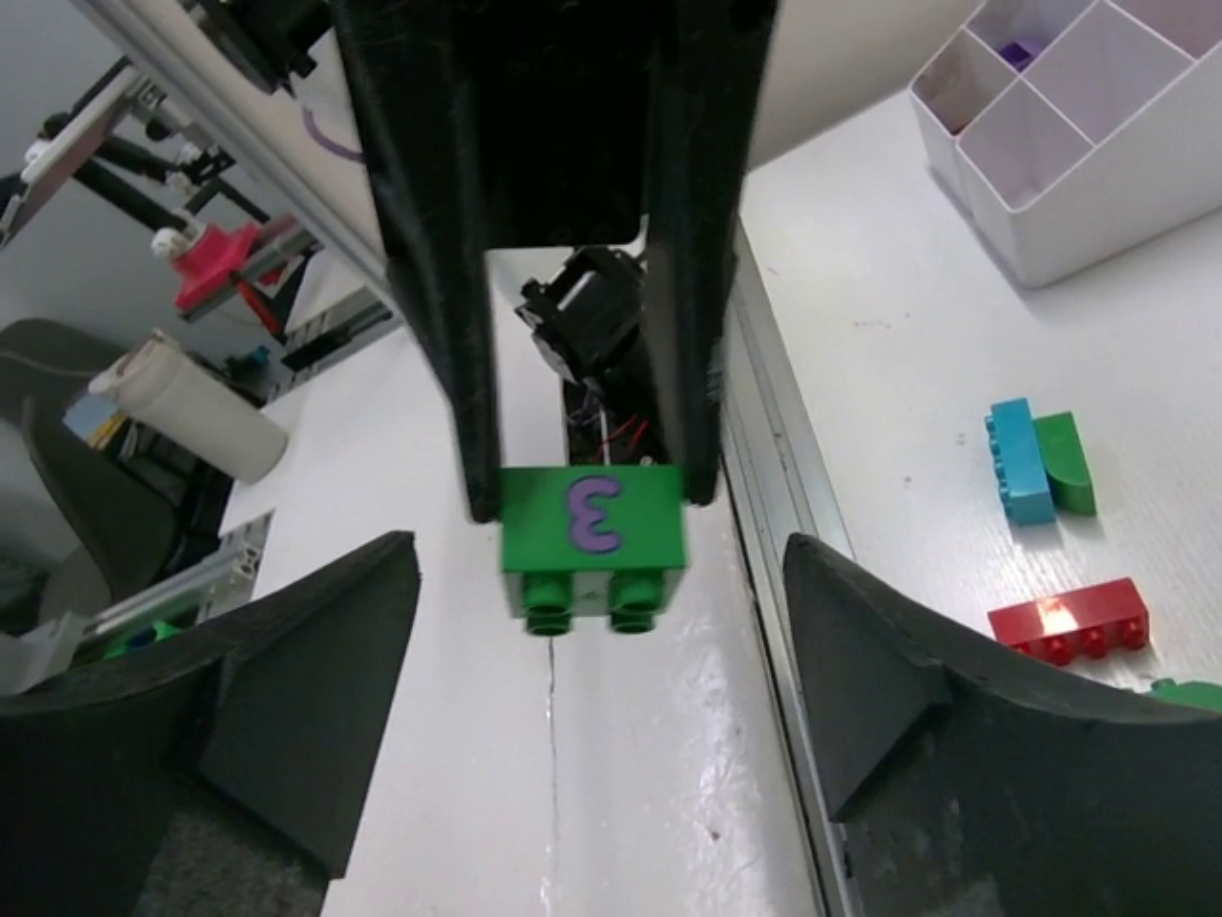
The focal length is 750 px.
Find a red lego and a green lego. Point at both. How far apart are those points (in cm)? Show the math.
Red lego: pixel (1096, 619), depth ≈ 33.5 cm
Green lego: pixel (592, 533), depth ≈ 12.5 cm
Gap across the image ≈ 22.6 cm
Depth gap = 33.5 - 12.5 = 21.0 cm
Distance = √(gap across the image² + depth gap²) = √(22.6² + 21.0²) = 30.9 cm
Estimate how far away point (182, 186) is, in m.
1.252
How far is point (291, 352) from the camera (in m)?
1.057
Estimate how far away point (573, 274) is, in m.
0.506
